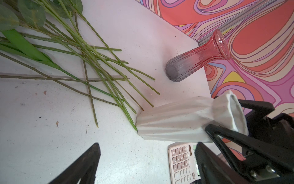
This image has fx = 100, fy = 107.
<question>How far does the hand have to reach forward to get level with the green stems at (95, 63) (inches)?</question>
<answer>~8.8 in.</answer>
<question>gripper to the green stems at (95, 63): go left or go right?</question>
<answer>Left.</answer>
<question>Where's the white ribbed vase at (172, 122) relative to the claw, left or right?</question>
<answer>Right.</answer>
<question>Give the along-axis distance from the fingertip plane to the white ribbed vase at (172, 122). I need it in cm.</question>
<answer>~8.9 cm.</answer>
